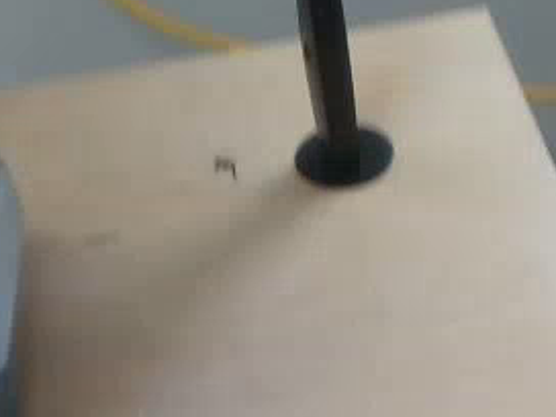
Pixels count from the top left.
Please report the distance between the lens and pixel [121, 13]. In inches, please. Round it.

48 inches

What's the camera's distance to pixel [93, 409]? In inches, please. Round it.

21 inches

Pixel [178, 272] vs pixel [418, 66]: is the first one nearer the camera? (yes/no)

yes

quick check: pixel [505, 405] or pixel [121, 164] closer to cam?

pixel [505, 405]

